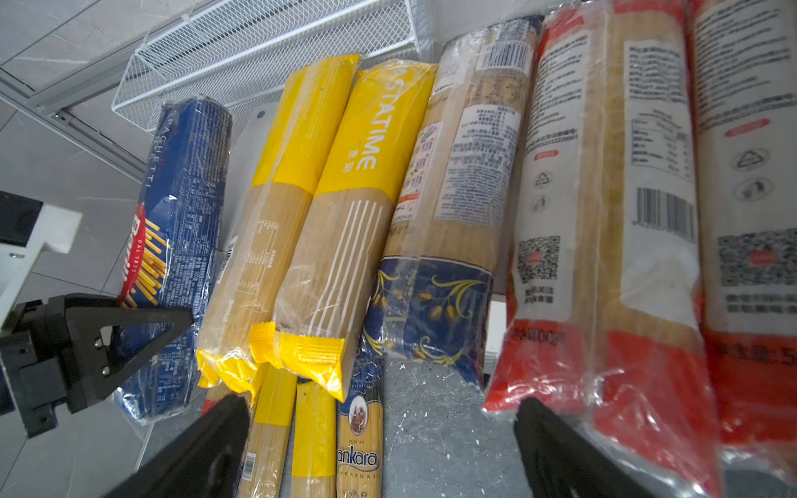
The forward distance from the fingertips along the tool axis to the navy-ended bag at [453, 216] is 95 millimetres.
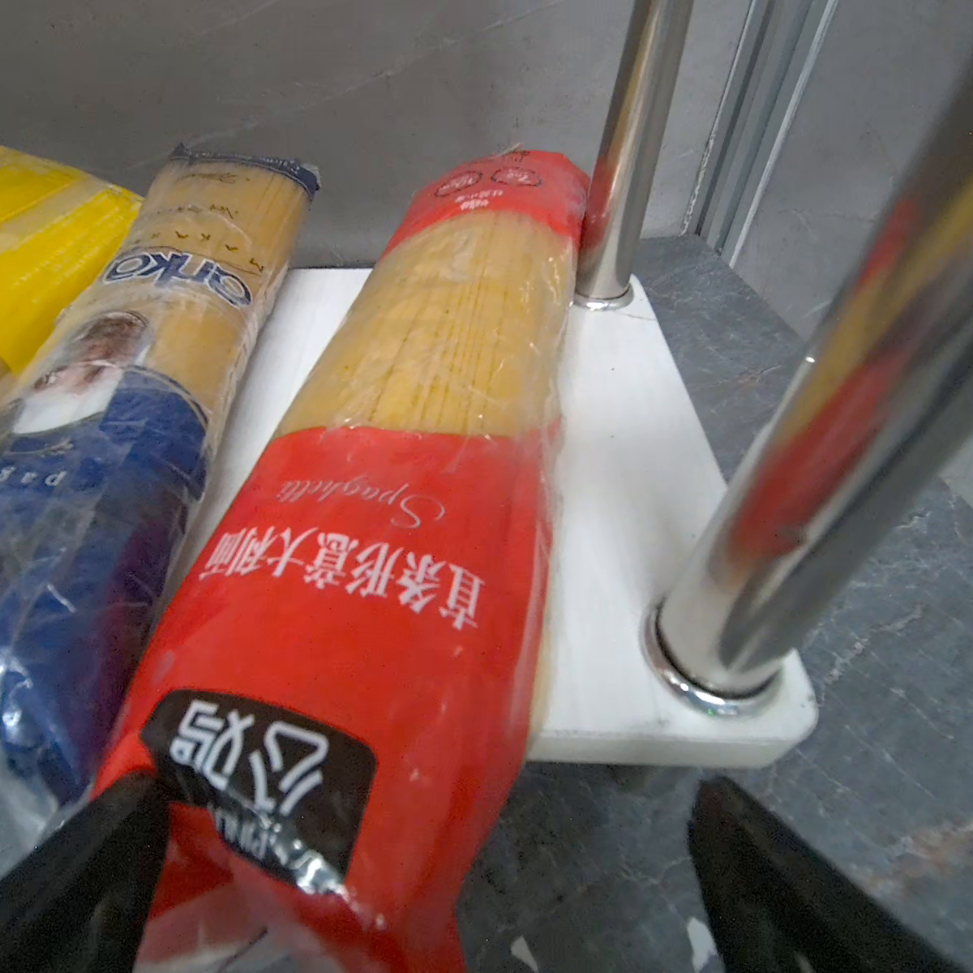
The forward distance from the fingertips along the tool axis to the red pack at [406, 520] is 27 millimetres.
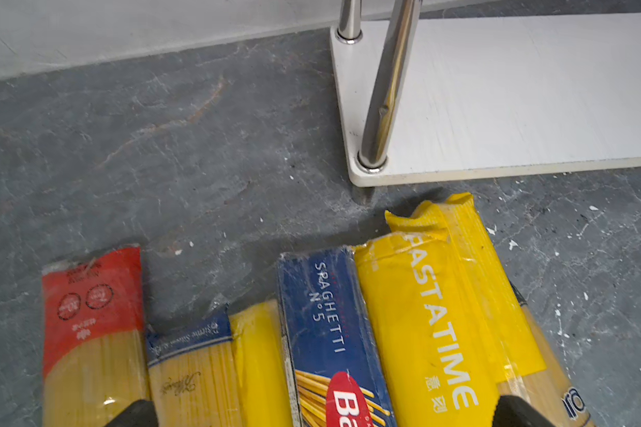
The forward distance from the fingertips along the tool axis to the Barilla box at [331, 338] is 133 millimetres.
